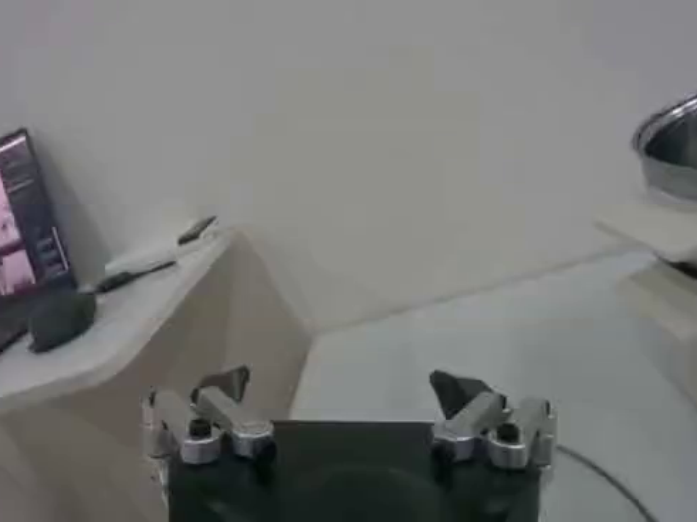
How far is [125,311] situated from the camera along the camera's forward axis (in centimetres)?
49.7

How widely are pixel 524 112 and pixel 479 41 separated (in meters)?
0.105

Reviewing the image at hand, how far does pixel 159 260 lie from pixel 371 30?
1.309 ft

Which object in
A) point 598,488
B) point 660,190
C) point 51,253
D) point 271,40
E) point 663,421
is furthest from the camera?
point 51,253

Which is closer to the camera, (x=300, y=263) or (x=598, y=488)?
(x=598, y=488)

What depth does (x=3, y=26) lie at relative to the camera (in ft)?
2.010

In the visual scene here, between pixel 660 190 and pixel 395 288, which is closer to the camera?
pixel 660 190

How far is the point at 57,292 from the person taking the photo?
67.1 cm

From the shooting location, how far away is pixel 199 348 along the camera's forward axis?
2.534ft

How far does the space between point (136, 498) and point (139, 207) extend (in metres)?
0.613

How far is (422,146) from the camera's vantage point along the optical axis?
629 millimetres

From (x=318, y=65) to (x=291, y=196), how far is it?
0.178 m

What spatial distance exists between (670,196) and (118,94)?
25.54 inches

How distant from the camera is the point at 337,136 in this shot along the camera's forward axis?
633 millimetres

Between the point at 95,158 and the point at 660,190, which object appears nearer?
the point at 660,190

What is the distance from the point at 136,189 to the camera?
0.682m

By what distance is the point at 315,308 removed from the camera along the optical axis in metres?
0.728

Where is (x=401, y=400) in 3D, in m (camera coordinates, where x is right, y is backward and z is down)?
(0.058, -0.531, 0.157)

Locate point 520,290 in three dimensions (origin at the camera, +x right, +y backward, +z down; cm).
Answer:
(23.2, -65.2, 4.0)

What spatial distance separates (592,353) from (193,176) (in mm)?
552

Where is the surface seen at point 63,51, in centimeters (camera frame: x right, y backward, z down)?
(-39.5, -61.9, -29.0)

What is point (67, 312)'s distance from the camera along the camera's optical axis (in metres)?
0.490

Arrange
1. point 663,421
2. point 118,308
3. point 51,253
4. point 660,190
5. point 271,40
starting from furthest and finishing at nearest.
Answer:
point 51,253 > point 271,40 > point 118,308 > point 663,421 > point 660,190
